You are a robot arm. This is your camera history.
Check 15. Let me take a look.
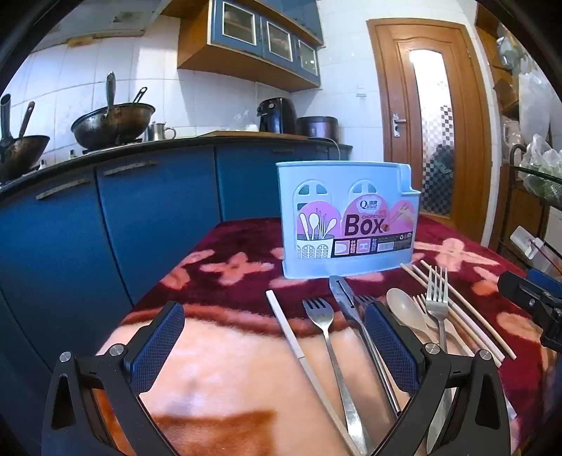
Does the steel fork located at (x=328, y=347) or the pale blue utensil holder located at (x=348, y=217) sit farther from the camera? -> That's the pale blue utensil holder.
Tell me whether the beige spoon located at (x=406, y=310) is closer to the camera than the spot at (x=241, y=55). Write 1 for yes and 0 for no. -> 1
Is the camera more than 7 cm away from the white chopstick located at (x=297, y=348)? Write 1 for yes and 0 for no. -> 1
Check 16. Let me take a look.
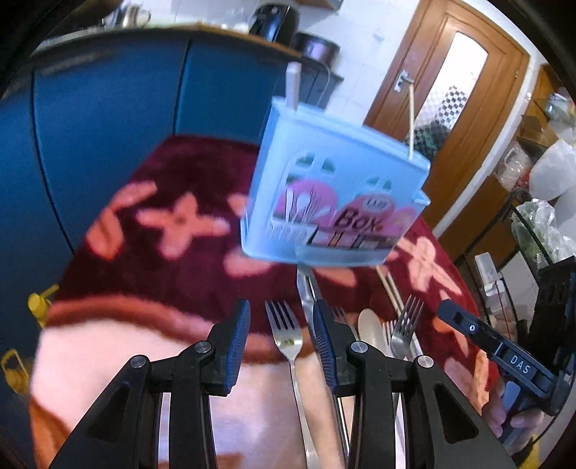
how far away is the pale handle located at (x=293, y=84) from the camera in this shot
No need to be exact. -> It's 11 cm away.
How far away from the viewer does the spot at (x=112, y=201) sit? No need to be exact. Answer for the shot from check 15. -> The spot at (x=112, y=201) sits about 42 cm away.
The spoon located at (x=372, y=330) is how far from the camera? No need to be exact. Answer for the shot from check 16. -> 18 cm.
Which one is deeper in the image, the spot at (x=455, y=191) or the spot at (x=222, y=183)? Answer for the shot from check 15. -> The spot at (x=455, y=191) lies farther out.
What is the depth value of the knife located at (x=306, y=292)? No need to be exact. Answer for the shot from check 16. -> Maybe 20 cm.
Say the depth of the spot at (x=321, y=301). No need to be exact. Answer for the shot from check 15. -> I'd estimate 20 cm.
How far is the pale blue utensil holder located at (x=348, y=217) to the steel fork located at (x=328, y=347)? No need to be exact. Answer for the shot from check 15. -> ~15 cm
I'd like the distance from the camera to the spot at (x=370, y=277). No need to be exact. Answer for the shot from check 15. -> About 24 cm.
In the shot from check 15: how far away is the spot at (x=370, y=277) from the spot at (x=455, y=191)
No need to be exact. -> It comes to 152 cm.
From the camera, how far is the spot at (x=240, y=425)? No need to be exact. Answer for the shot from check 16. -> It's roughly 11 cm from the lens.
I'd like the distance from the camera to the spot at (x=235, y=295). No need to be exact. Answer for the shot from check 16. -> Depth: 18 cm.
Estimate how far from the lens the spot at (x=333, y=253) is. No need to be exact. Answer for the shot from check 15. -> About 25 cm.
